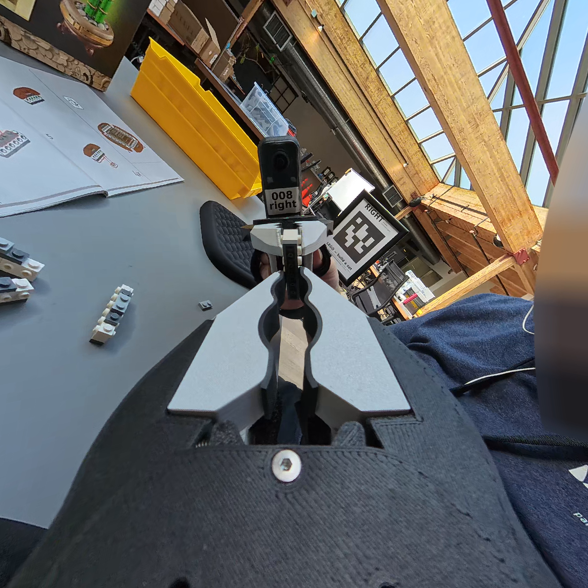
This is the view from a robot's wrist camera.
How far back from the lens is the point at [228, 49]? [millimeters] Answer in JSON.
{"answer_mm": 4882}

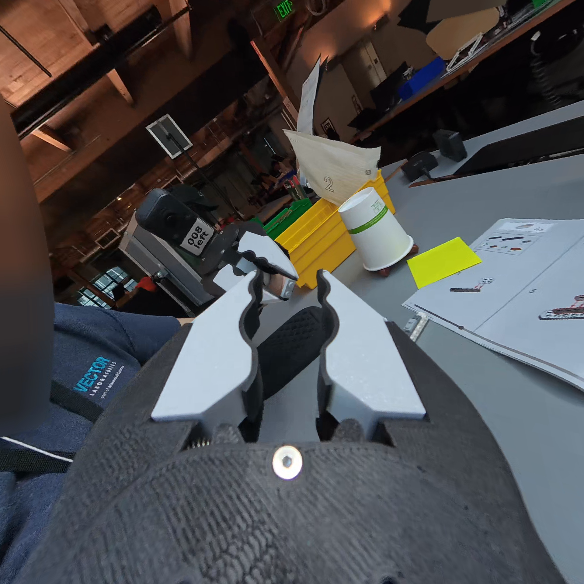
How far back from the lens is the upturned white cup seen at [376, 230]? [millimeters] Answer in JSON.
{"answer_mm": 373}

